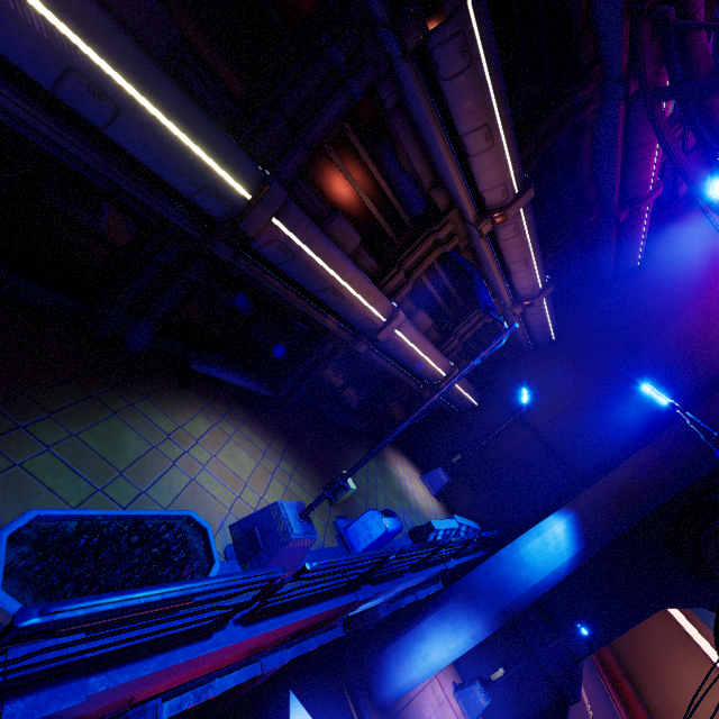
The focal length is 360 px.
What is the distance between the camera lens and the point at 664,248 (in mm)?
15969

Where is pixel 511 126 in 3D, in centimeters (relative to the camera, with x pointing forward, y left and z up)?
(790, -335, 512)

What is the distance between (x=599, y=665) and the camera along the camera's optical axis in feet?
105

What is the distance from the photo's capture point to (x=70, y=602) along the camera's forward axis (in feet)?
8.51

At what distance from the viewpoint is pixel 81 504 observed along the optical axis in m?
4.75

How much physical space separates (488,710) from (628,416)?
13590mm

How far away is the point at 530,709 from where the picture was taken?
14070mm

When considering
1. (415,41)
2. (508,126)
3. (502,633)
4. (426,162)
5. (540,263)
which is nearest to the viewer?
(415,41)

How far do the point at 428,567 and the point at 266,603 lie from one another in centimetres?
666

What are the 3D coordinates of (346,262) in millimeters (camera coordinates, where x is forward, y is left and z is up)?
(8258, 297, 2232)

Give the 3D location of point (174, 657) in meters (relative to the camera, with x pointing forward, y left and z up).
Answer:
(3.99, 2.05, -3.31)

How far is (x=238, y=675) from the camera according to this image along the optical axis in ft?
14.7

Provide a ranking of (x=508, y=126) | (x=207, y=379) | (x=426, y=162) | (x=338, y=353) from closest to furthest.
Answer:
(x=508, y=126) → (x=426, y=162) → (x=207, y=379) → (x=338, y=353)

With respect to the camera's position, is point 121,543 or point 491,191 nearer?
point 121,543

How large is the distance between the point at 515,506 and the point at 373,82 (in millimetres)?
17223

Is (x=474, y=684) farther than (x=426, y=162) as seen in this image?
Yes

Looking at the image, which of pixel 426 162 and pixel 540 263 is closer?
pixel 426 162

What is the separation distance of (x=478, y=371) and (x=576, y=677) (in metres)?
12.6

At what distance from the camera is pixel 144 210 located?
20.8ft

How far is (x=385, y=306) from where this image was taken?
9.80 metres

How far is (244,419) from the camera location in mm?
9188

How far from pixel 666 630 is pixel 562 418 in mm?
31966

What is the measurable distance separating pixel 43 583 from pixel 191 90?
675cm
